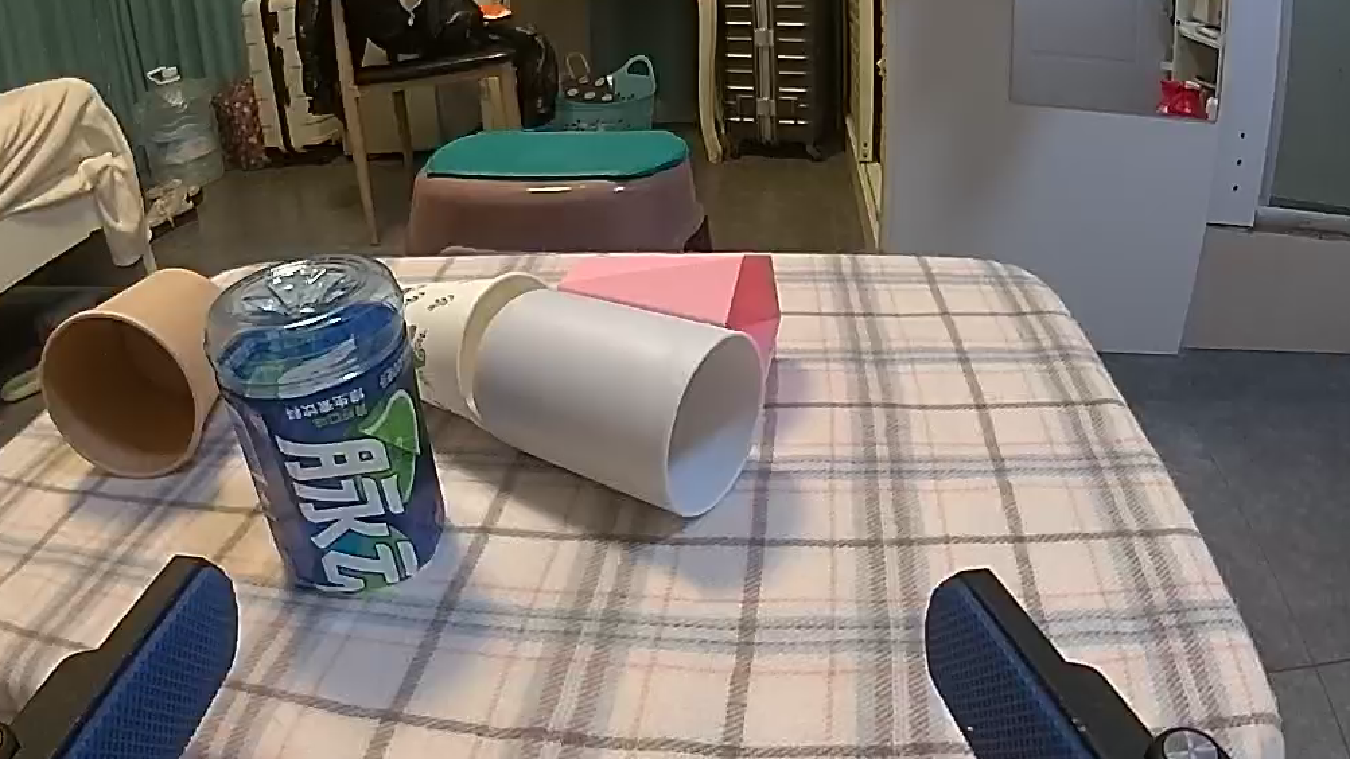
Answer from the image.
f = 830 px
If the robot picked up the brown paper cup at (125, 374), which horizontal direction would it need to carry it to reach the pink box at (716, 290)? right
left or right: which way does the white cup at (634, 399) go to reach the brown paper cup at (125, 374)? left
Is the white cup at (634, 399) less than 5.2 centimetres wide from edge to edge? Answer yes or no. No
